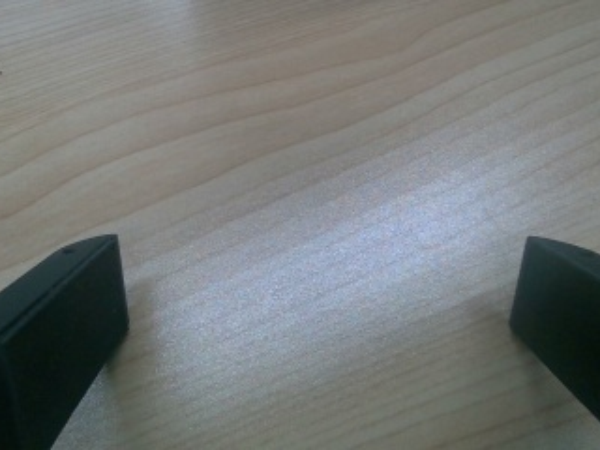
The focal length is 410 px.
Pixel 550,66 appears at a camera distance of 14.2 centimeters.
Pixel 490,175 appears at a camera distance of 12.1 centimeters.
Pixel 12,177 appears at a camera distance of 11.3 centimeters.
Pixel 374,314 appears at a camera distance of 10.1 centimeters.
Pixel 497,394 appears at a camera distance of 9.4 centimeters.
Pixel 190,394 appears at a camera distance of 9.1 centimeters.
